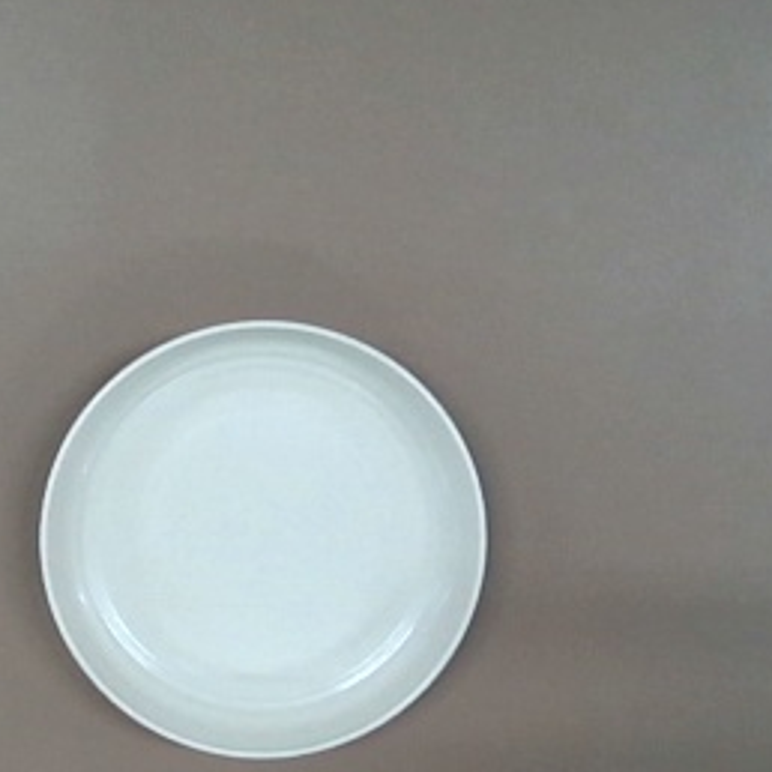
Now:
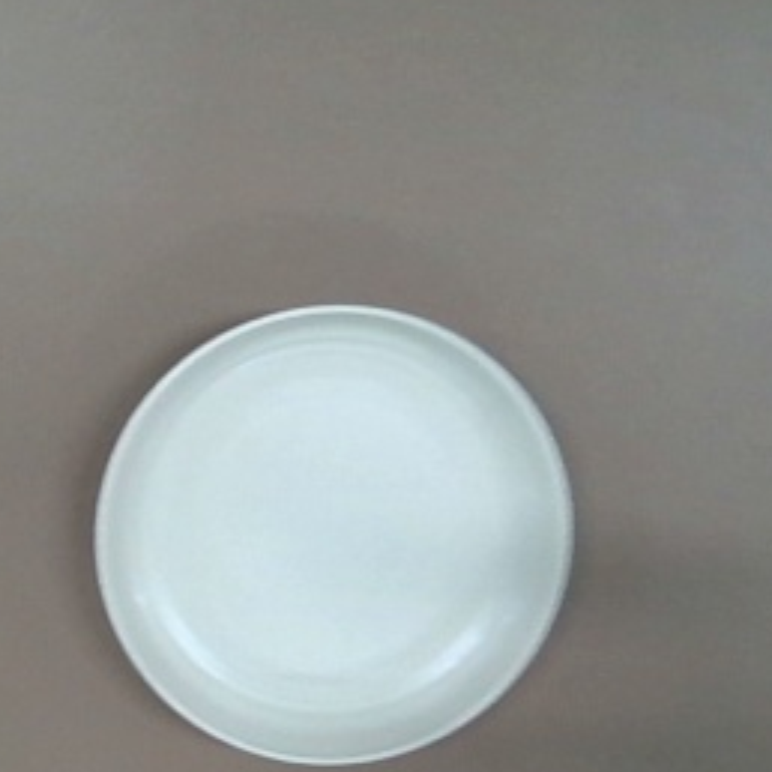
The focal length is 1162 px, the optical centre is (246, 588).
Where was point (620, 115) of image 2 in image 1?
[508, 131]
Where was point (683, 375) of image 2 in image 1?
[587, 371]
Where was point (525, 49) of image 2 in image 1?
[413, 76]
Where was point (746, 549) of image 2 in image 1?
[662, 532]
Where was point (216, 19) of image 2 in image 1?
[125, 66]
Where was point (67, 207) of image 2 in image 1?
out of view
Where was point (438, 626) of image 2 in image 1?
[372, 622]
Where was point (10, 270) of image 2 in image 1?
out of view
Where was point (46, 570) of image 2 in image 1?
out of view
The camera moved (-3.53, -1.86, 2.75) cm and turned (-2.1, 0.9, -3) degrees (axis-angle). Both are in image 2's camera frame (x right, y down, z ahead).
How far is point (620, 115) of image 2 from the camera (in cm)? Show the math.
In image 1: (508, 131)
Lens distortion: small
Corrected for the turn = (508, 131) rotated by (2.1, -0.9, 3) degrees = (518, 97)
Disparity in x = 518 − 620 = -102 px
Pixels from centre = 518 − 246 = 272 px
Depth = (focal length × move right − pixels from centre × move ahead) ÷ disparity = (1162 × (-3.53) − 272 × 2.75) ÷ (-102) = (-4101.86 − 748) ÷ (-102) = -4849.86 ÷ (-102) = 47.5 cm
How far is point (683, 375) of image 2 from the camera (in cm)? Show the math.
In image 1: (587, 371)
Lens distortion: small
Corrected for the turn = (587, 371) rotated by (2.1, -0.9, 3) degrees = (582, 346)
Disparity in x = 582 − 683 = -101 px
Pixels from centre = 582 − 246 = 336 px
Depth = (focal length × move right − pixels from centre × move ahead) ÷ disparity = (1162 × (-3.53) − 336 × 2.75) ÷ (-101) = (-4101.86 − 924) ÷ (-101) = -5025.86 ÷ (-101) = 49.8 cm
